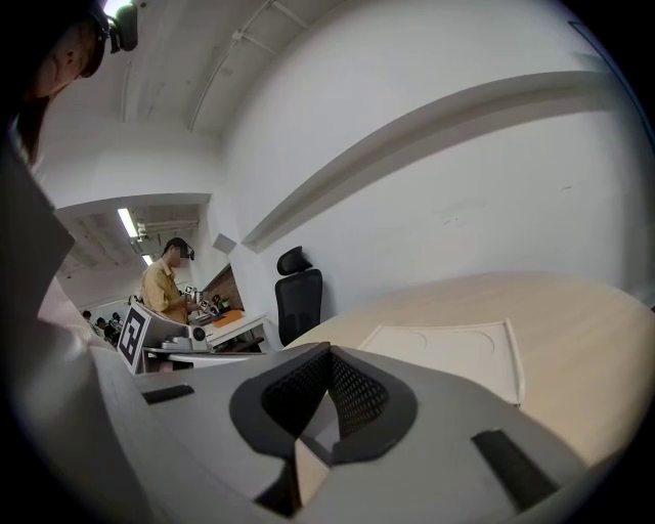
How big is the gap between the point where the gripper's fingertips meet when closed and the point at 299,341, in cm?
55.2

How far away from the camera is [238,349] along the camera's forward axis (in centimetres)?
97.7

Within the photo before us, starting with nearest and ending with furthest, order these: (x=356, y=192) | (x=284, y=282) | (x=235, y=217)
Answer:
(x=356, y=192) → (x=284, y=282) → (x=235, y=217)

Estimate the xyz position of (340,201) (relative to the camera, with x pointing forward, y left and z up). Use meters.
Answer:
(0.878, -0.075, 0.368)

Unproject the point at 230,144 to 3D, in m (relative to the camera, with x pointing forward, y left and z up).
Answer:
(1.303, 1.076, 1.317)

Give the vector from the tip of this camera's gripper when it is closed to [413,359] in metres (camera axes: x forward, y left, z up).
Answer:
(0.090, -0.139, -0.095)

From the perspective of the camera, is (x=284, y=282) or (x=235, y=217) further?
(x=235, y=217)

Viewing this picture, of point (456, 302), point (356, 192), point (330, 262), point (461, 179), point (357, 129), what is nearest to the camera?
point (456, 302)

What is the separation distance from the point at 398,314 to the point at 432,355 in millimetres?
369

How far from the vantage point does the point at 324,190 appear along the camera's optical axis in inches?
36.24

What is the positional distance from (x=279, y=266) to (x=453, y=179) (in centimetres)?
122.4

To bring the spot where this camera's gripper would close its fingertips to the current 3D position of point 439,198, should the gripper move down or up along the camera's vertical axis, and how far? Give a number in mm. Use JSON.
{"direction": "up", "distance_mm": 348}

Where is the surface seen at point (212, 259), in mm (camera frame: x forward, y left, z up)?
(2391, 2056, 67)

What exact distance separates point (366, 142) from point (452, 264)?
69.4cm

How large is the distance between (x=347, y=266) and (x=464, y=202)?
0.70 m

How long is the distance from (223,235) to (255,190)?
1.921ft

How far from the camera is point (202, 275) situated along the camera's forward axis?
3.26 metres

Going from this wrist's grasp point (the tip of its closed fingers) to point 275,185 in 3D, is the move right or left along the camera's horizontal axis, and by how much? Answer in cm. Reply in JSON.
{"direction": "left", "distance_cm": 34.9}

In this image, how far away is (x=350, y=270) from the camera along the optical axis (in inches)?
36.76

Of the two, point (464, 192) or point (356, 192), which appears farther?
point (356, 192)

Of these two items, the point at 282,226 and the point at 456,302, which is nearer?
the point at 456,302

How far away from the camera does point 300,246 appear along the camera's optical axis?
43.10 inches

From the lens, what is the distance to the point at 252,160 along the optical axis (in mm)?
1096

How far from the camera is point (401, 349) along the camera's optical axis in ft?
0.76

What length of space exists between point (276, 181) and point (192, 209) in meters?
3.23

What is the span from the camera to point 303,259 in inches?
41.51

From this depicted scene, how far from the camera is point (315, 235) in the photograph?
1.04 meters
